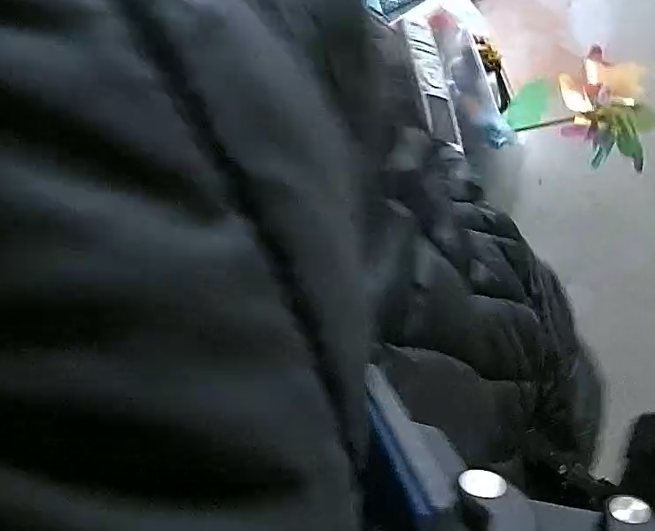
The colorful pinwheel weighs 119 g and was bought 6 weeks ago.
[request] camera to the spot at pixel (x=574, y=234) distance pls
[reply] 5.8 feet.
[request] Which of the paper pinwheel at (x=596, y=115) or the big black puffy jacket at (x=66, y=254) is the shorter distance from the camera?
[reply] The big black puffy jacket.
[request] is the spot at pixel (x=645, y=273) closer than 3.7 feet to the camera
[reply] No.
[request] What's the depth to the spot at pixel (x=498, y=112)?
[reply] 5.4 feet.
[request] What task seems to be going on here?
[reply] Possibly handling dark padded clothing
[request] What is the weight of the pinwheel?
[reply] 119 g
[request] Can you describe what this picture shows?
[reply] Dark padded fabric fills much of a close-up view, with a colorful pinwheel and some boxed items near a pale floor at the top right and part of a gripper at the bottom.
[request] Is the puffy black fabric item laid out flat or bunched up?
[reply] Bunched up
